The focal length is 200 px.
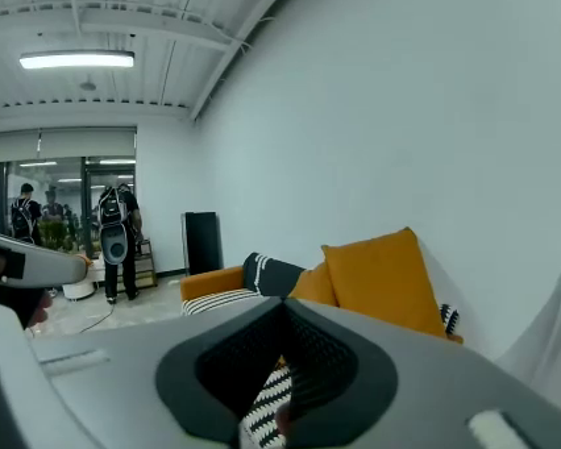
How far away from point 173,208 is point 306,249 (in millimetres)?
2138

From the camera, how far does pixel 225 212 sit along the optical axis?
2.07 meters

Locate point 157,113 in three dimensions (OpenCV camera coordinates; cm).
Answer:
(-172.5, -149.0, 227.7)

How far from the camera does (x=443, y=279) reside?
0.58 meters

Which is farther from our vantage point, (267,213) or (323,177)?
(267,213)

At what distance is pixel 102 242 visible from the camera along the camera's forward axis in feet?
5.59

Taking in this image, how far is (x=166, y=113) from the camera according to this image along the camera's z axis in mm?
2337

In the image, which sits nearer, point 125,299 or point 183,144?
point 125,299

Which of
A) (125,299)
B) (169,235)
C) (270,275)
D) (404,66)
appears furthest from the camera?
(169,235)

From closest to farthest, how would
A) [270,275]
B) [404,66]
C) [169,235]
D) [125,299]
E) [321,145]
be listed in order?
[404,66]
[321,145]
[270,275]
[125,299]
[169,235]

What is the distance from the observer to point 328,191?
0.96 m

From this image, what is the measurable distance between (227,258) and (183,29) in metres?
2.26

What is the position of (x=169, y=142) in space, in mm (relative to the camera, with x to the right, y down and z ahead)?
(-1558, -1104, 2441)

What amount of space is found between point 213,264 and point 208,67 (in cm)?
224.2

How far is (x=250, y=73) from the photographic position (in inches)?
54.71

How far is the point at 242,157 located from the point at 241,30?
106.6 cm

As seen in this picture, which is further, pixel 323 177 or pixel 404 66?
pixel 323 177

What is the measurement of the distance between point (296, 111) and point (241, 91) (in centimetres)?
84.4

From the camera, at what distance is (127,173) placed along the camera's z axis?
2379 mm

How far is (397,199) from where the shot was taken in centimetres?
69.4

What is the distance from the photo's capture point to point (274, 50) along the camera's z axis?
1117mm

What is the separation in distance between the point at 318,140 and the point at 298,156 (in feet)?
0.56

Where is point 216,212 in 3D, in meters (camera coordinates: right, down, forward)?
(-0.755, -0.133, 2.308)
